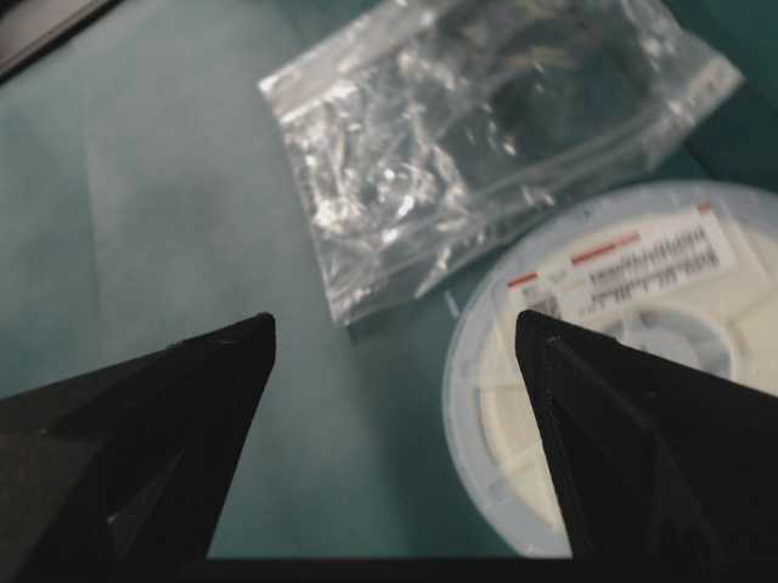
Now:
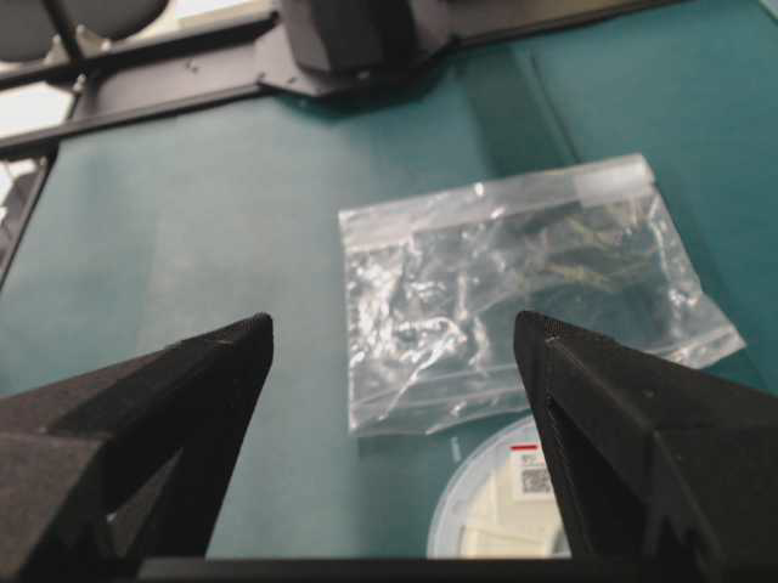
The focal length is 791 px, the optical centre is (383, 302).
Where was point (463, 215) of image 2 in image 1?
[392, 35]
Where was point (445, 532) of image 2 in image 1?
[459, 402]
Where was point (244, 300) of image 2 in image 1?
[192, 215]
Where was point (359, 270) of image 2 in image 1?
[299, 139]
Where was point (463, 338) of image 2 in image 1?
[429, 177]
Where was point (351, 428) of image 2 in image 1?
[335, 317]
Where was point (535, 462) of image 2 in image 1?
[537, 292]
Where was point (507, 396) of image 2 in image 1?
[492, 228]
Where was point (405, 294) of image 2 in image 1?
[353, 149]
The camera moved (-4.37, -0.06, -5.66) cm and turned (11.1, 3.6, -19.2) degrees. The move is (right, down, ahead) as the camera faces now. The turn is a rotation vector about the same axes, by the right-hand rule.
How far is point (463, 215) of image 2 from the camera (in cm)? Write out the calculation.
Same point in image 1: (392, 35)
Lens distortion: small
With the camera's turn undone = (392, 35) rotated by (-11.1, -3.6, 19.2) degrees = (402, 204)
Disparity in x = 402 - 463 = -61 px
Pixels from centre = 402 - 383 = 19 px
Depth = (focal length * move right - pixels from centre * move ahead) / disparity = (791 * (-4.37) - 19 * (-5.66)) / (-61) = (-3456.67 - (-107.54)) / (-61) = -3349.13 / (-61) = 54.9 cm
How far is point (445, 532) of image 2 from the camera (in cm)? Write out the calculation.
Same point in image 1: (459, 402)
Lens distortion: small
With the camera's turn undone = (459, 402) rotated by (-11.1, -3.6, 19.2) degrees = (347, 573)
Disparity in x = 347 - 445 = -98 px
Pixels from centre = 347 - 383 = -36 px
Depth = (focal length * move right - pixels from centre * move ahead) / disparity = (791 * (-4.37) - (-36) * (-5.66)) / (-98) = (-3456.67 - 203.76) / (-98) = -3660.43 / (-98) = 37.4 cm
